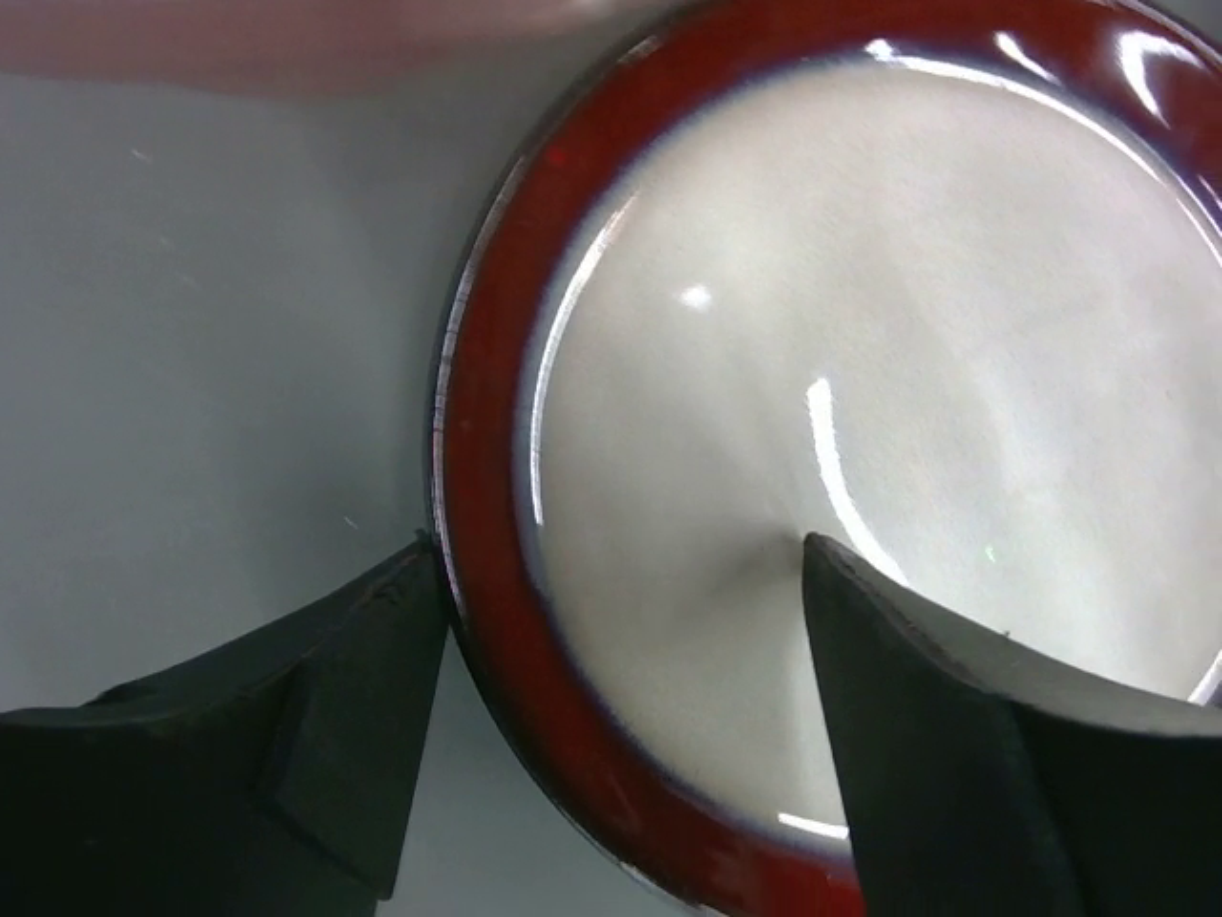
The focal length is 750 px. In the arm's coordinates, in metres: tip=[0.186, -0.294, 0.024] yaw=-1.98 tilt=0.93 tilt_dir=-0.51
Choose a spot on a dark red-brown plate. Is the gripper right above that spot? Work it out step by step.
Dark red-brown plate: at (1079, 42)
Spot straight below the gripper: (623, 554)
Error right in the image ~ 0.100 m
Error up in the image ~ 0.110 m
Image right, in the arm's axes = (cos(yaw), sin(yaw)) = (cos(-1.98), sin(-1.98)) = (-0.398, -0.917)
Image up, in the arm's axes = (-sin(yaw), cos(yaw)) = (0.917, -0.398)
Move = error right * image right + error up * image up = 0.100 * (-0.398, -0.917) + 0.110 * (0.917, -0.398) = (0.061, -0.135) m
Target = tip + move = (0.186, -0.294) + (0.061, -0.135) = (0.247, -0.429) m
Distance to move = sqrt(0.061**2 + (-0.135)**2) = 0.148 m
Lined up (within 0.02 m)? 0.148 >= 0.02, so no
